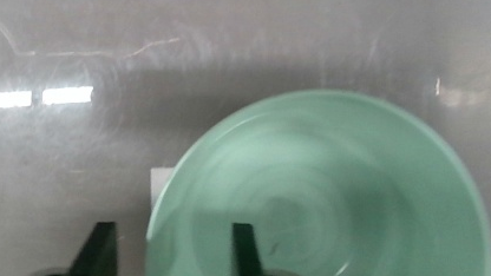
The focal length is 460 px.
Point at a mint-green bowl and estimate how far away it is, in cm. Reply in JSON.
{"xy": [355, 197], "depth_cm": 20.4}
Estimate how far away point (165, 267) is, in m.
0.18
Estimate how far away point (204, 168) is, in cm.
20.1
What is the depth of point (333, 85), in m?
0.21
